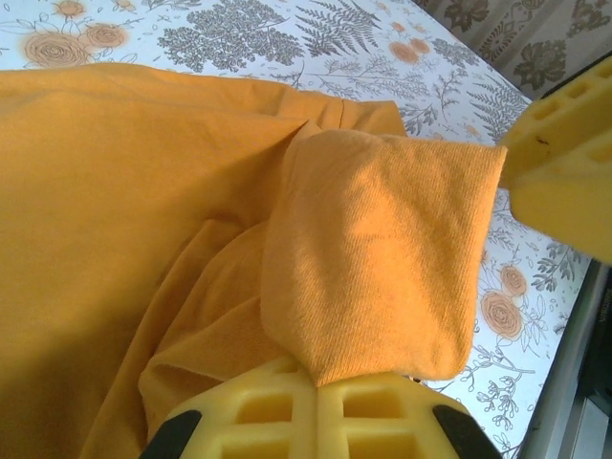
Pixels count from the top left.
**Question:** Of the spot at pixel column 529, row 192 and the spot at pixel column 120, row 406, which sits deeper in the scene?
**Answer:** the spot at pixel column 120, row 406

**Question:** Report the point-to-point distance between the spot at pixel column 311, row 190 and the spot at pixel column 529, row 192.
**Answer:** ~71 mm

**Question:** distance camera the spot at pixel column 142, row 229
**Answer:** ~201 mm

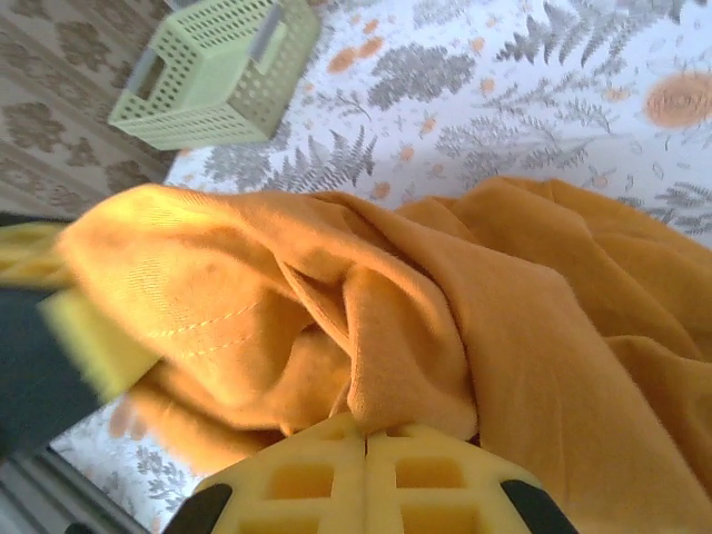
**Question:** Of the spot at pixel column 267, row 329 and the spot at pixel column 286, row 128, which sits deeper in the scene?
**Answer:** the spot at pixel column 286, row 128

**Question:** Report the point-to-point distance between the spot at pixel column 267, row 329 and the spot at pixel column 523, row 22.
**Answer:** ~426 mm

**Question:** distance camera the spot at pixel column 414, row 166
**Answer:** ~404 mm

